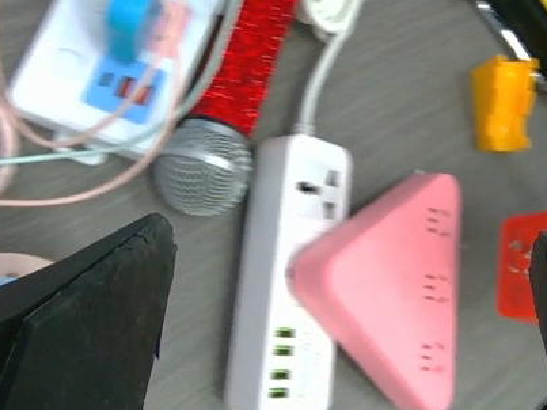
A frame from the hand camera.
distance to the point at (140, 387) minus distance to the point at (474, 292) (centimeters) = -27.6
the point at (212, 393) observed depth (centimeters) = 35.4
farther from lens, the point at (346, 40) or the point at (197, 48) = point at (346, 40)
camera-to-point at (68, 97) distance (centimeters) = 32.4
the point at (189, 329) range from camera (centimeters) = 35.5
